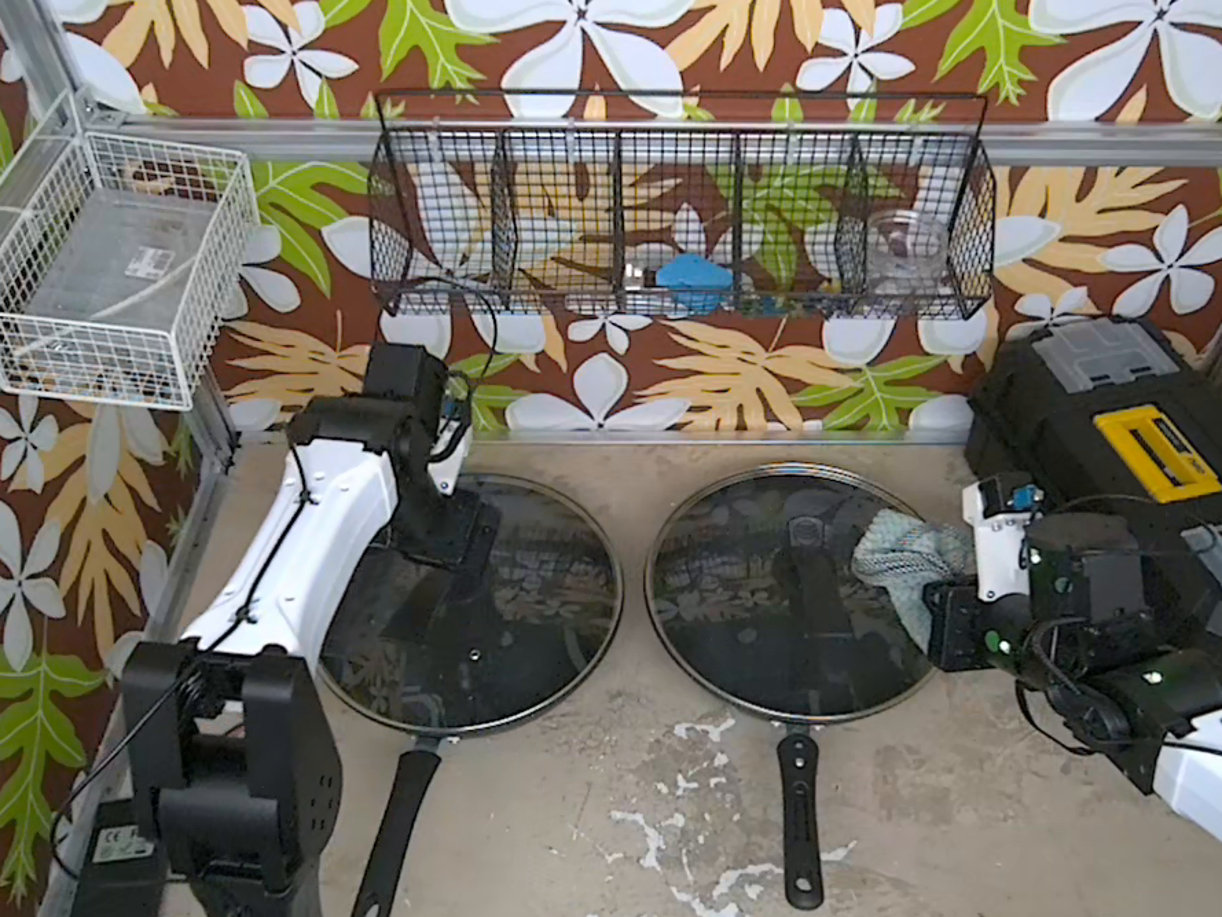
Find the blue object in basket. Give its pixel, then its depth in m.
(698, 281), 0.962 m
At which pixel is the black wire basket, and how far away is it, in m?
(620, 202), 0.997 m
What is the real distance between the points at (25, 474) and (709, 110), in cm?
70.3
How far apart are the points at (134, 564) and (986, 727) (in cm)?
90.1
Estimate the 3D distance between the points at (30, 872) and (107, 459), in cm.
40.2
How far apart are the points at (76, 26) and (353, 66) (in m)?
0.24
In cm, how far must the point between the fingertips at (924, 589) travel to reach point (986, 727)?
22.5
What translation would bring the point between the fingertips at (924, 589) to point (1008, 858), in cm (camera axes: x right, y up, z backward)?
9.5, -24.8, -6.8
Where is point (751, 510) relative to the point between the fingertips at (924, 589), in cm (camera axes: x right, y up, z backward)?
-11.0, 7.6, -35.4
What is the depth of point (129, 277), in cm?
86.6
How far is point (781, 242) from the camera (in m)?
1.02
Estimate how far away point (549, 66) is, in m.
0.91
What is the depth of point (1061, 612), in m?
0.64
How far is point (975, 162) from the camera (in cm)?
93.6
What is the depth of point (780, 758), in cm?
88.5
